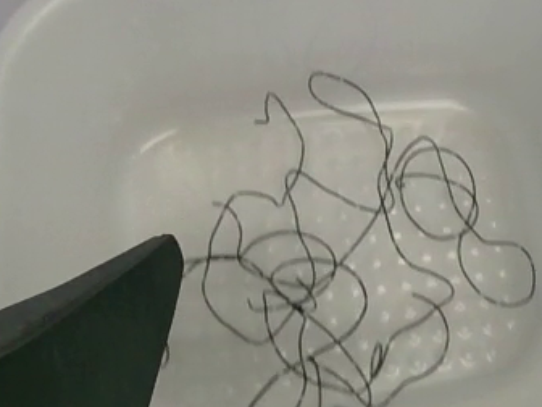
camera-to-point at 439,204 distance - 44.1cm.
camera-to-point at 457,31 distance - 39.0cm.
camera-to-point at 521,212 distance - 43.5cm.
